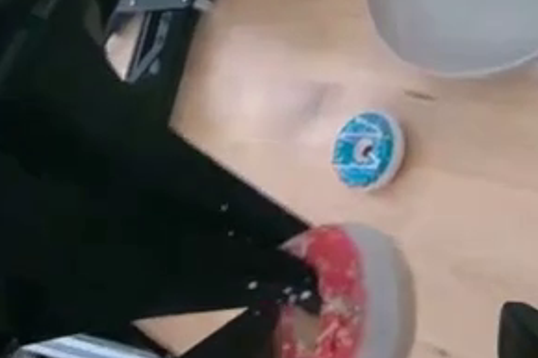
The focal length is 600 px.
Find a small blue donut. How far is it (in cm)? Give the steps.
Position in the image: (368, 147)
Endpoints: (369, 112), (369, 188)
Apparent span = 188 - 112 = 76 px
Physical span ≈ 4.8 cm
Distance from the camera = focal length · physical span / apparent span = 600 · 4.8 / 76 = 37.9 cm
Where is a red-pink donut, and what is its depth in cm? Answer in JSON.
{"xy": [347, 351], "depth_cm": 11.4}
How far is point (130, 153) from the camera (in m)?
0.125
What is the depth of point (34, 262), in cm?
11.0
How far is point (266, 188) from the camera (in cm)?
45.7
